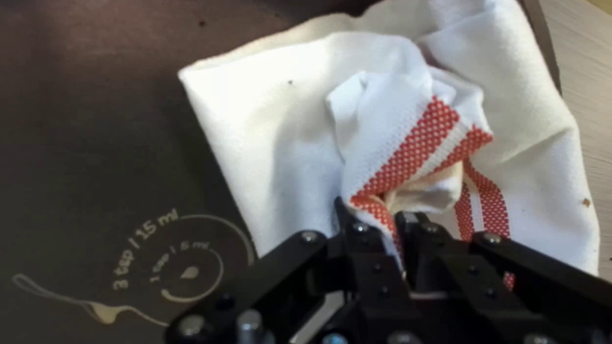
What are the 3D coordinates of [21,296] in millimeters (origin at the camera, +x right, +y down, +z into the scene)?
(-120, 53, 152)

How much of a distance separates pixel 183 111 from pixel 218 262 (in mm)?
76

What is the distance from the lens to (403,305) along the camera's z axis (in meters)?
0.084

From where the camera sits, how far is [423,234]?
126mm

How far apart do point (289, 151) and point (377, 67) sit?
5.2cm

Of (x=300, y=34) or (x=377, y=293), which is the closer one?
(x=377, y=293)

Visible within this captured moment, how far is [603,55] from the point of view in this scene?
0.222m

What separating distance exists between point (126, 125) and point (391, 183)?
10.9 cm

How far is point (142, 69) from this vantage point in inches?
5.69

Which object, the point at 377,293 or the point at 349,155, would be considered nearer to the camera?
the point at 377,293

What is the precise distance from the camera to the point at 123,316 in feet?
0.561

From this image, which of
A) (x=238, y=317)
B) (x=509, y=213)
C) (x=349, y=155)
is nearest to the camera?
(x=238, y=317)

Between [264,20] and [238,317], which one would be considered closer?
[238,317]

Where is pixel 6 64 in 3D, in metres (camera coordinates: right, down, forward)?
(-0.106, -0.038, 0.128)

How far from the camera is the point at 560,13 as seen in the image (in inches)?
7.78

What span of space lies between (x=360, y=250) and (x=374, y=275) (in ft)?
0.065

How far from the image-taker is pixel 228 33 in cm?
15.4

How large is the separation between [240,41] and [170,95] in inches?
1.49

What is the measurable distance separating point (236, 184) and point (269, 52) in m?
0.060

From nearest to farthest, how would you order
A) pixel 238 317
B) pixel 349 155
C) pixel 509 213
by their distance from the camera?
pixel 238 317 < pixel 349 155 < pixel 509 213

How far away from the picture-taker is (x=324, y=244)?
0.116m

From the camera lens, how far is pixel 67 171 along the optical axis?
0.144m

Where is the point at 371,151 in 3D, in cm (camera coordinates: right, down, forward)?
(2.5, -0.8, 13.9)
